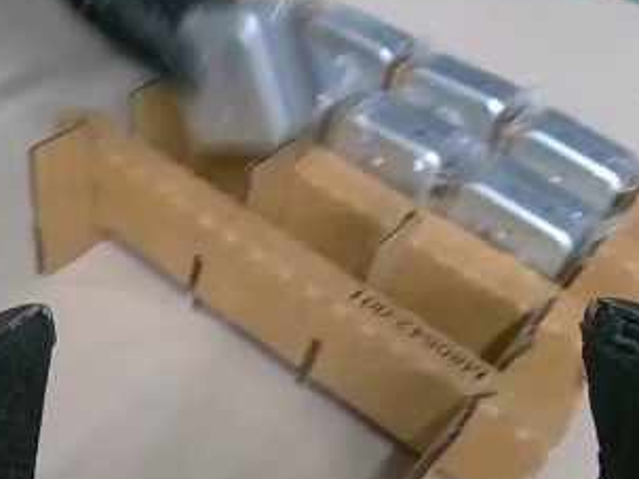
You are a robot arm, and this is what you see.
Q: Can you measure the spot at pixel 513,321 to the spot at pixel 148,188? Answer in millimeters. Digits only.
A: 122
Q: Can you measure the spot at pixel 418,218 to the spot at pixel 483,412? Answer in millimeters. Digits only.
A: 77
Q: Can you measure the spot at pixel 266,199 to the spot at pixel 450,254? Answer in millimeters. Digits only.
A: 62
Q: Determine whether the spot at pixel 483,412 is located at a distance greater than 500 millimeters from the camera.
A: No.
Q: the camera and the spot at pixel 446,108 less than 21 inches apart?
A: Yes.
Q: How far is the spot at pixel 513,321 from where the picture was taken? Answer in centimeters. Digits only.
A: 26.8
